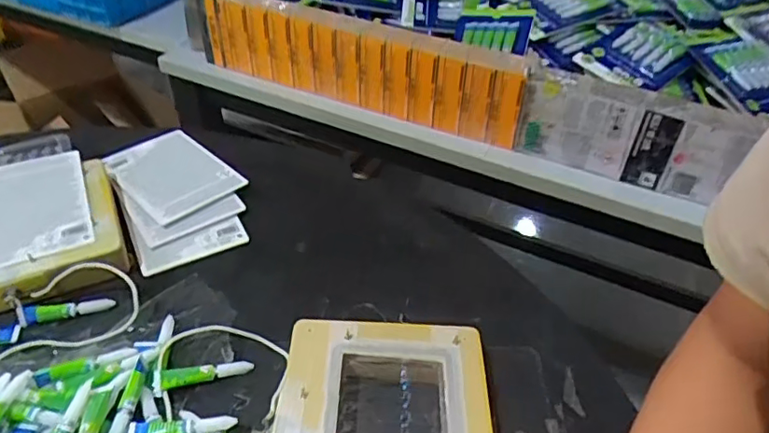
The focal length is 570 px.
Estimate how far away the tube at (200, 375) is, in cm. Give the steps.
Edges: (159, 379), (253, 369)
True span ≈ 8.4 cm
Span in pixels = sqrt((253 - 159)^2 + (379 - 369)^2) = 95 px
Depth = focal length * true span / span in pixels = 570 * 8.4 / 95 = 50.4 cm
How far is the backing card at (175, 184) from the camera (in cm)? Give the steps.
Edges: (102, 159), (247, 184)
True span ≈ 18.4 cm
Span in pixels = sqrt((247 - 102)^2 + (184 - 159)^2) = 147 px
Depth = focal length * true span / span in pixels = 570 * 18.4 / 147 = 71.3 cm
